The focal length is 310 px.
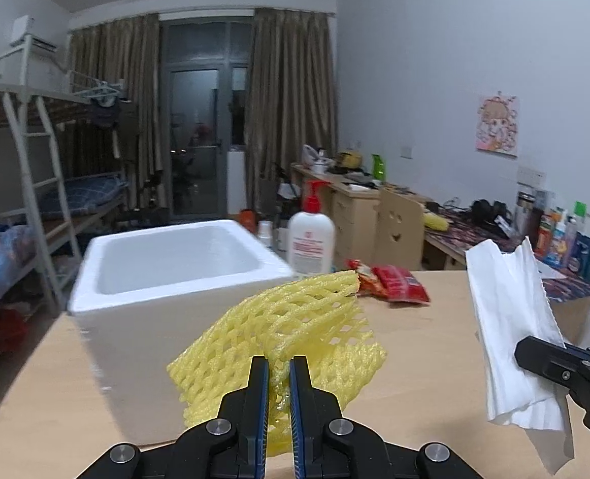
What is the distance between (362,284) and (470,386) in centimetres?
26.7

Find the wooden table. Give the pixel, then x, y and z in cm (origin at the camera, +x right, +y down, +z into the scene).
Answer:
(418,379), at (16.0, 17.2, 34.6)

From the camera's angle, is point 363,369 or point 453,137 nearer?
point 363,369

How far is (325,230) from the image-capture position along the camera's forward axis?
1.675 feet

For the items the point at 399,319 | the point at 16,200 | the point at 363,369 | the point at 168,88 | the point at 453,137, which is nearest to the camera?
the point at 363,369

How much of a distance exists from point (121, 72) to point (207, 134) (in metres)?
1.39

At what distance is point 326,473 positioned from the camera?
0.194 ft

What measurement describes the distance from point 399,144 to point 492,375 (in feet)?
7.87

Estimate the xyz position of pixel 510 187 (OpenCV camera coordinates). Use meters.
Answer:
(1.020, -0.283, 1.218)

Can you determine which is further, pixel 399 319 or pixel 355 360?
pixel 399 319

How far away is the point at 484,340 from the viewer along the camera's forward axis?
6.12 inches

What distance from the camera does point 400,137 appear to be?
225.5cm

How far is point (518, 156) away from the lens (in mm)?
1150

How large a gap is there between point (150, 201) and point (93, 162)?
114.9cm

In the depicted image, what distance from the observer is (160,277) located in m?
0.35

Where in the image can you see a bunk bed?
(24, 270)

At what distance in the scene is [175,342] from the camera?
21.0cm

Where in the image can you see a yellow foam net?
(286, 328)

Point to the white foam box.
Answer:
(179,267)

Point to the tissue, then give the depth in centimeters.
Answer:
(514, 328), 15.1 centimeters

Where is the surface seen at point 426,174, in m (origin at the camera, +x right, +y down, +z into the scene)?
(0.877, -0.453, 1.938)

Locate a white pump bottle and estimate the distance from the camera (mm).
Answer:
[311,237], 513 mm

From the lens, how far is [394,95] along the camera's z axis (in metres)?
2.26
